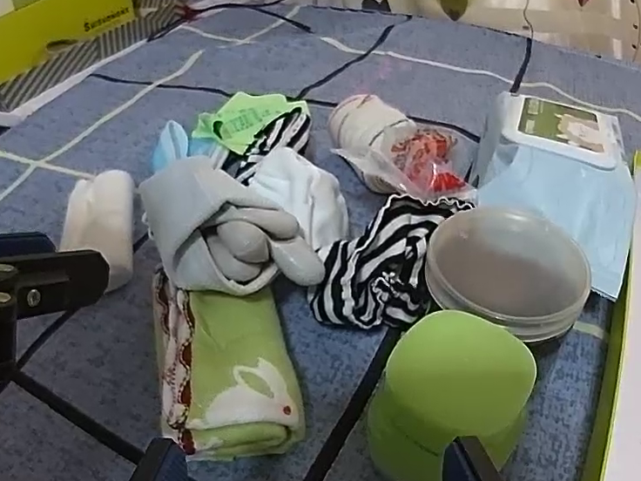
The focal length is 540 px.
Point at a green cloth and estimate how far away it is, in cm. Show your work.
Pixel: (232, 399)
Edges: (158, 367), (289, 358)
Span in pixels = √((289 - 158)² + (367 - 358)²) = 131 px
True span ≈ 5.3 cm
Distance from the camera = focal length × true span / span in pixels = 540 × 5.3 / 131 = 21.8 cm
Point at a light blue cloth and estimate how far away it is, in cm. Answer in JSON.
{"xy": [590, 202], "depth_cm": 23.4}
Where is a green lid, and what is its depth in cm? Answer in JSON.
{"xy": [460, 375], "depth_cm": 16.9}
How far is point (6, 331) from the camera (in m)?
0.105
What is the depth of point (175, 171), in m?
0.238
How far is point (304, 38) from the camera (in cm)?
56.5
